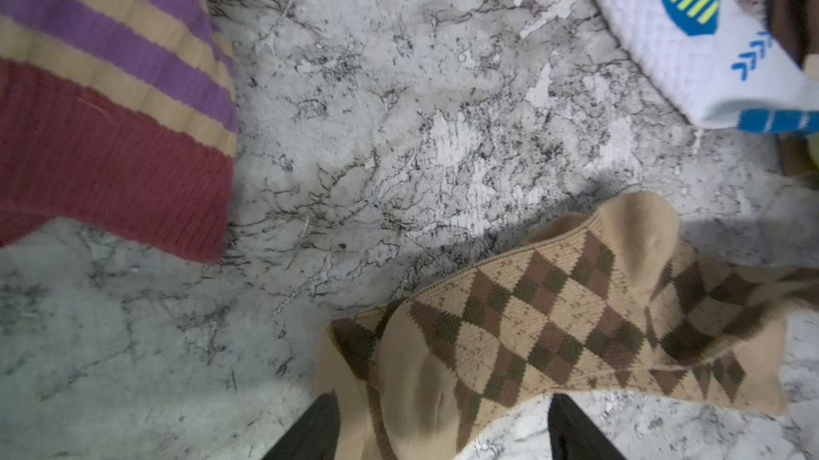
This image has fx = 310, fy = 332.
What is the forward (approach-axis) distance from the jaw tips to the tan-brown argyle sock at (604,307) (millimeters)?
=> around 72 millimeters
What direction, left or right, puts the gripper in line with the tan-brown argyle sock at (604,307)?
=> right
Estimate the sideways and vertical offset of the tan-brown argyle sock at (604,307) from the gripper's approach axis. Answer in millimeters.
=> right 91 millimeters, down 21 millimeters
